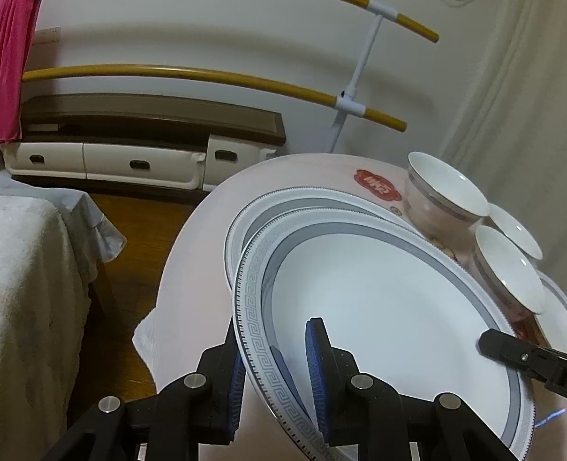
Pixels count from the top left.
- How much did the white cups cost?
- The photo can't show what the cups cost, so I can't tell.
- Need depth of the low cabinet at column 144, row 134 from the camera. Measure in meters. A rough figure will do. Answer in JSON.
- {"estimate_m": 1.13}
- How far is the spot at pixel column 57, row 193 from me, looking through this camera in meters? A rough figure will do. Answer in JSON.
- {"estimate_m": 0.53}
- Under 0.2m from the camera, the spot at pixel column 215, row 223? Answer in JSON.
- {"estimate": false}
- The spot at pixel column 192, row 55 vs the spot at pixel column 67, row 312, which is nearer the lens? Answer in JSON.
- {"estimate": "spot at pixel column 67, row 312"}
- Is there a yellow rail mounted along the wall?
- Yes, a yellow rail runs along the wall.
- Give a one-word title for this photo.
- Tableware
